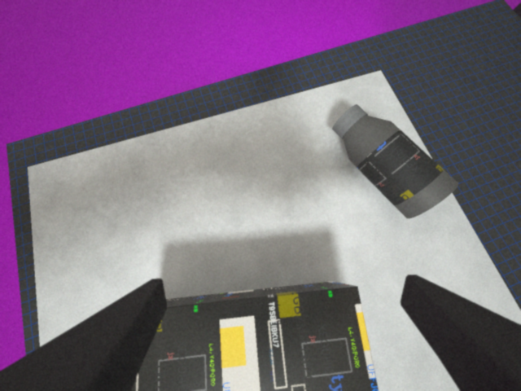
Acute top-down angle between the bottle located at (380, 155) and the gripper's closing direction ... 52°
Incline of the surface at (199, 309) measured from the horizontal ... 2°
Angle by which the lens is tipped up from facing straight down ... 17°
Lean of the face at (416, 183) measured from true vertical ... 57°
